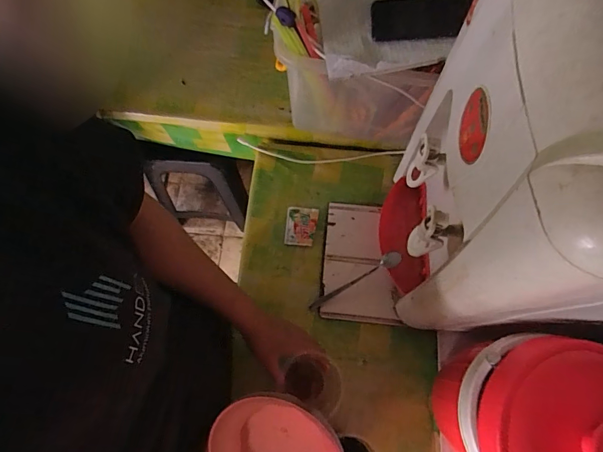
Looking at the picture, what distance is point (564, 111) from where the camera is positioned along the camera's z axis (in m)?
0.24

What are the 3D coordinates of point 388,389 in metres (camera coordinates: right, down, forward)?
(0.143, 0.270, 0.630)

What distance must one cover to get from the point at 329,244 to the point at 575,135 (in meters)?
0.49

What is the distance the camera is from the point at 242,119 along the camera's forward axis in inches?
30.03

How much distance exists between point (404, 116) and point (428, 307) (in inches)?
13.44

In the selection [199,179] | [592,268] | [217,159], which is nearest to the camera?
[592,268]

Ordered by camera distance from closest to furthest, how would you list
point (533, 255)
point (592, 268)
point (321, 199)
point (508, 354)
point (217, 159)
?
point (592, 268) < point (533, 255) < point (508, 354) < point (321, 199) < point (217, 159)

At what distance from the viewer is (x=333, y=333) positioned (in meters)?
0.66

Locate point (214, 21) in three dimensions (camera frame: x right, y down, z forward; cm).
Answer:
(-19.3, -45.6, 85.2)

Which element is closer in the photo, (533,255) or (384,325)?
(533,255)

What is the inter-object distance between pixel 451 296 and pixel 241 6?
0.78m

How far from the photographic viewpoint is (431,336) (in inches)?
25.50

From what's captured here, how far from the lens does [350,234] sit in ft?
2.31

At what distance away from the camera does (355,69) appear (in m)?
0.52

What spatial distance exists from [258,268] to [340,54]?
0.37m

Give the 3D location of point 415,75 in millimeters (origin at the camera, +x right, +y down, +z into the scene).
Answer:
(160, -212, 538)

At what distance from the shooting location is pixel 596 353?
39.6 centimetres

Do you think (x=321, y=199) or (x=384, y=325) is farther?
(x=321, y=199)

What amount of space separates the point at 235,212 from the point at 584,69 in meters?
1.11

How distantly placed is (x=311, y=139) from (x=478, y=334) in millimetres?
461

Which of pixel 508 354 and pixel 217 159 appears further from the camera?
pixel 217 159

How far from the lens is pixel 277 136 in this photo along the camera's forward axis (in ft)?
2.51

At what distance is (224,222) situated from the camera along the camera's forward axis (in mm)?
1457
